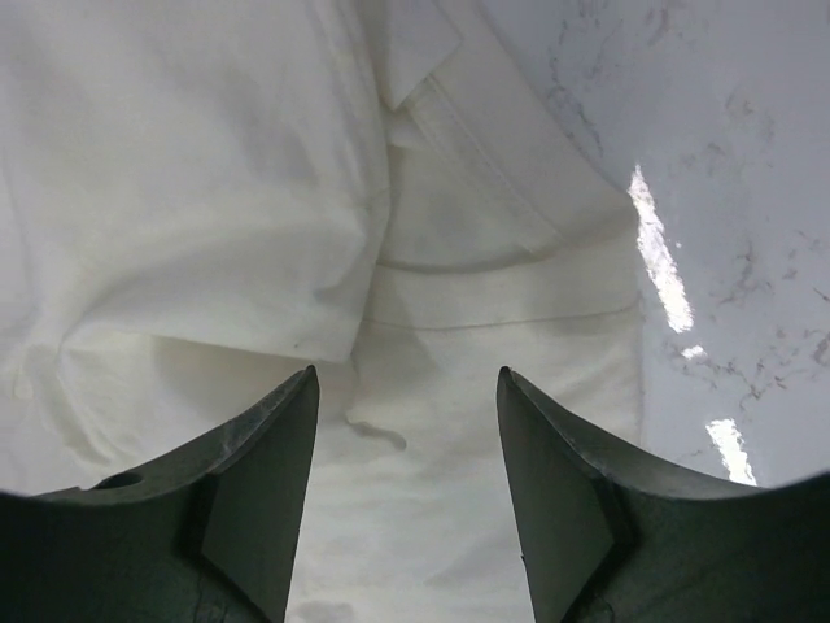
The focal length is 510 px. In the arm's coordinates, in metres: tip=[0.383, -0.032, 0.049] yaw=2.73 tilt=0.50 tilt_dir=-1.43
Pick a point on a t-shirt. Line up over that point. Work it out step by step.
T-shirt: at (254, 188)
Spot straight below the gripper: (435, 327)
Gap right in the image ≈ -0.063 m
Gap up in the image ≈ 0.048 m
Image right, in the arm's axes = (cos(yaw), sin(yaw)) = (cos(2.73), sin(2.73)) = (-0.916, 0.400)
Image up, in the arm's axes = (-sin(yaw), cos(yaw)) = (-0.400, -0.916)
Move = gap right × image right + gap up × image up = -0.063 × (-0.916, 0.400) + 0.048 × (-0.400, -0.916) = (0.039, -0.069) m
Goal = tip + move = (0.383, -0.032) + (0.039, -0.069) = (0.422, -0.101) m
Distance to move = √(0.039² + (-0.069)²) = 0.079 m
Lined up already (within 0.02 m)? 0.079 ≥ 0.02, so no
